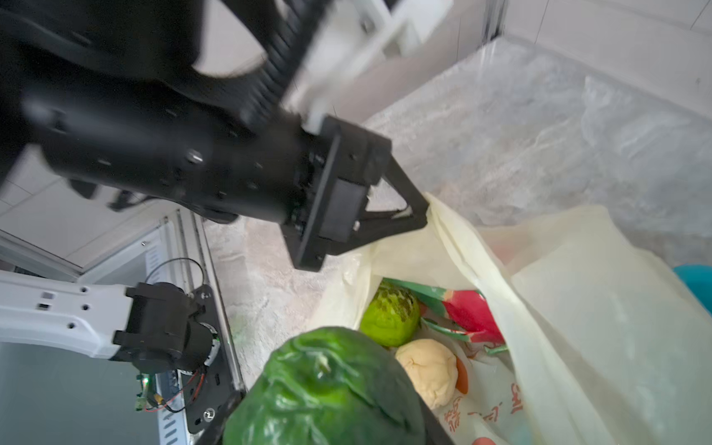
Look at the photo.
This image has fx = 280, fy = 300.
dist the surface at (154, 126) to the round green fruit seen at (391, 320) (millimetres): 276
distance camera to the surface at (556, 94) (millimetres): 521
